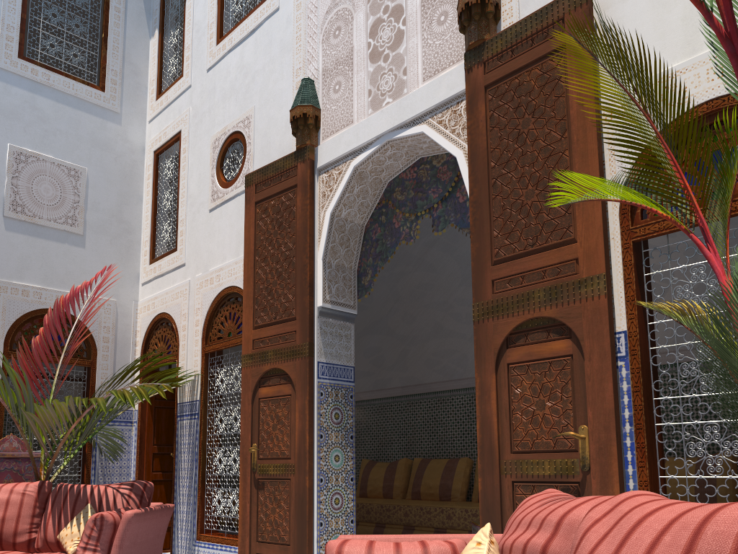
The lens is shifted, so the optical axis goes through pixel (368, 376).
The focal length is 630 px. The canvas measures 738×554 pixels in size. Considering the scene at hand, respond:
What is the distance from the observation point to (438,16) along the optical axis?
118 inches

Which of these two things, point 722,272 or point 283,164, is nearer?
point 722,272

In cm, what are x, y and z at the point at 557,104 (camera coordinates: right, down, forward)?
(72, -104, 241)

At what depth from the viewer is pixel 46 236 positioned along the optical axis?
470 centimetres

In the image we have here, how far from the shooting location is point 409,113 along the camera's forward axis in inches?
120

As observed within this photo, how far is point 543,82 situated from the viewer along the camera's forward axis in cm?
247

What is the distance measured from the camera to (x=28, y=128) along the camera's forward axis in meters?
4.70

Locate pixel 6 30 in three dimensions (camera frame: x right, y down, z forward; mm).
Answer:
(-2672, -2552, 4658)

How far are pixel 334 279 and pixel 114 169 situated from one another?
2727 mm

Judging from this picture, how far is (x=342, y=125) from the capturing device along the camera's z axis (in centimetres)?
344

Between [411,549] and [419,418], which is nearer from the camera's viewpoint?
[411,549]

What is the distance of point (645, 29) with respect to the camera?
2.26 meters

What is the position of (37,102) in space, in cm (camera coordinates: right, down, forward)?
(-250, -207, 476)

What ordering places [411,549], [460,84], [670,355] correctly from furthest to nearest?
[670,355] → [460,84] → [411,549]

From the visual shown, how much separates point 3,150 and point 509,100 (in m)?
3.81

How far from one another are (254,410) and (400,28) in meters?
2.16

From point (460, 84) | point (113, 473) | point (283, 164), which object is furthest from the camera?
point (113, 473)

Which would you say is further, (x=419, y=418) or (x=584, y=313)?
(x=419, y=418)

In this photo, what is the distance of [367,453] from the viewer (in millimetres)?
6375

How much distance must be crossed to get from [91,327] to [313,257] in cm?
231

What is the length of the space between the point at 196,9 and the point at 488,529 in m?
5.02

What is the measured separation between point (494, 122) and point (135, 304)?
11.5ft

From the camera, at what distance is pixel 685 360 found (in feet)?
14.0
